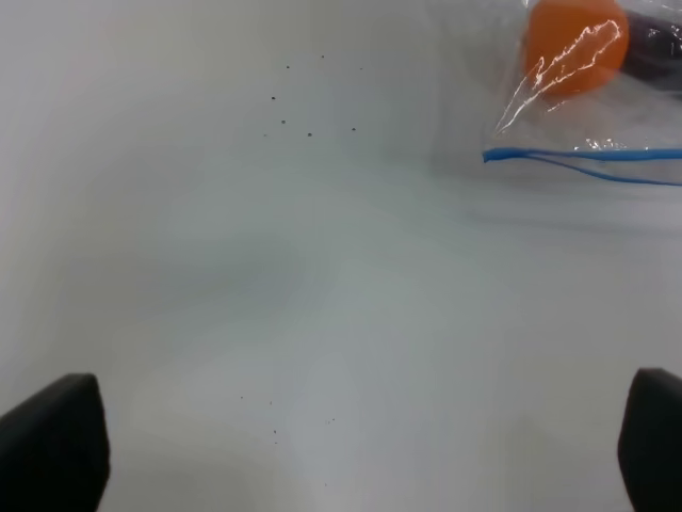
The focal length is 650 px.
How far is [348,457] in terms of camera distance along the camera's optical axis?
1.257 ft

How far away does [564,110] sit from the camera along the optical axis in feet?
1.60

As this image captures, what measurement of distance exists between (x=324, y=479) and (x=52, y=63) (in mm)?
351

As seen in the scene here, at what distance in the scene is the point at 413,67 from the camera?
1.624 feet

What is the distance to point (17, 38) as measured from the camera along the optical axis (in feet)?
1.59

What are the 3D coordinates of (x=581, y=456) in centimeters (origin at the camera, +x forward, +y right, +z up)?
(39.2, 14.5, -12.2)

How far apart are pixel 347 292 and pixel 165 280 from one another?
118 mm

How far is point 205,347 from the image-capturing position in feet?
1.32

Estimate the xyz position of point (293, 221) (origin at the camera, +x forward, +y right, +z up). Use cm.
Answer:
(44.0, -3.1, 2.1)

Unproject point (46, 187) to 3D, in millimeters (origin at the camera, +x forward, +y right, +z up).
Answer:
(441, -198, 44)

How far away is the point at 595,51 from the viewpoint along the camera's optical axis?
0.47 meters

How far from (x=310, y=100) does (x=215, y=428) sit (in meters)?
0.24

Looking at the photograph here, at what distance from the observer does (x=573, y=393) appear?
0.41 metres

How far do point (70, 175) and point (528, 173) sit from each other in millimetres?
319

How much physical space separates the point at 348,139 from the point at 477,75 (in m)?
0.12

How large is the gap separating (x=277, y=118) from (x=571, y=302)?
240mm

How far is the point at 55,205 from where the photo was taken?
0.44 m

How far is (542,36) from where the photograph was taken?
0.49 metres
